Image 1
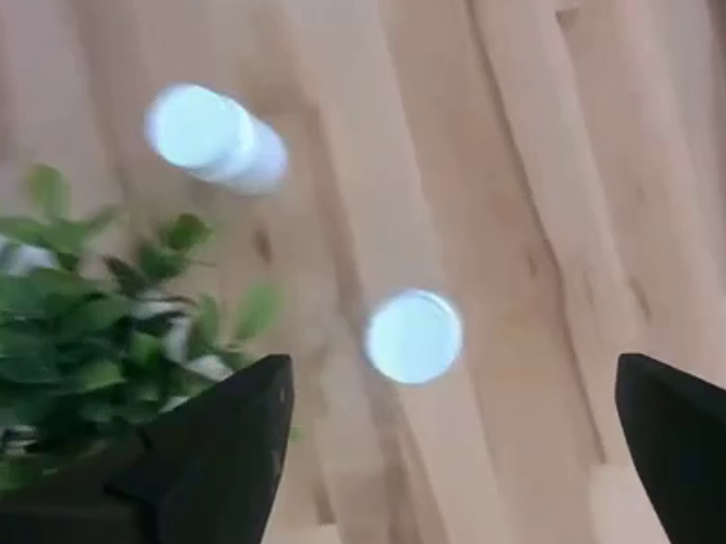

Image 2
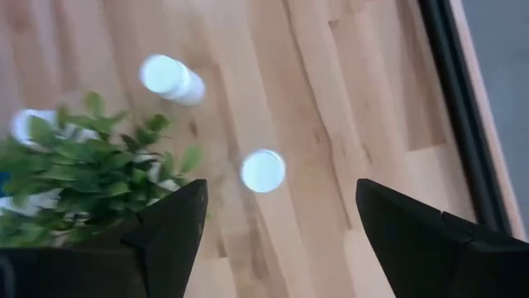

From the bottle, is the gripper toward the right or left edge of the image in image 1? Right.
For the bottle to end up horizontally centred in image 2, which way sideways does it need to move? Right.
